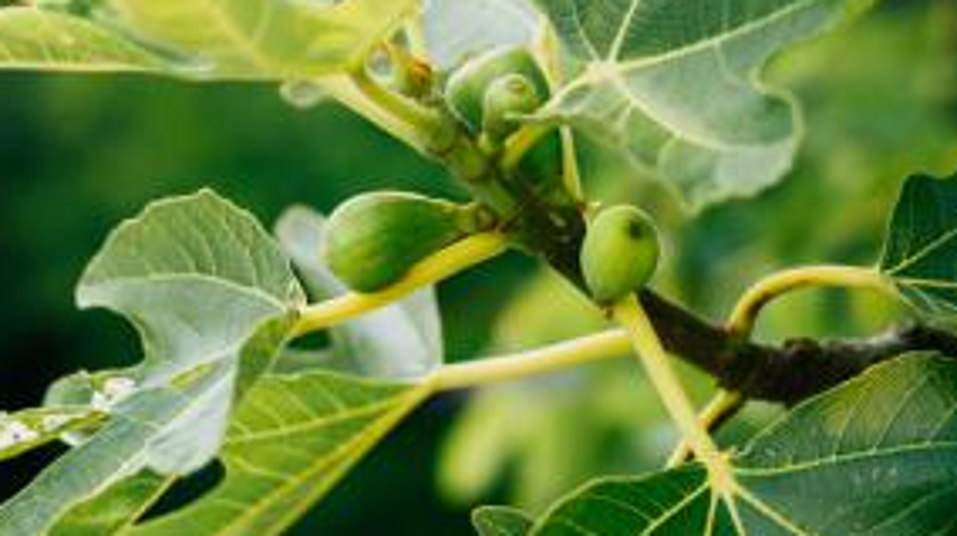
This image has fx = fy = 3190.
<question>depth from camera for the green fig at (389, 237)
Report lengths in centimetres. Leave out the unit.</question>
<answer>71.2</answer>
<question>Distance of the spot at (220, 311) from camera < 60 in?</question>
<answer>Yes</answer>
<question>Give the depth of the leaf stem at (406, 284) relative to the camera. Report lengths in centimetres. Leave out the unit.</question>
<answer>72.2</answer>
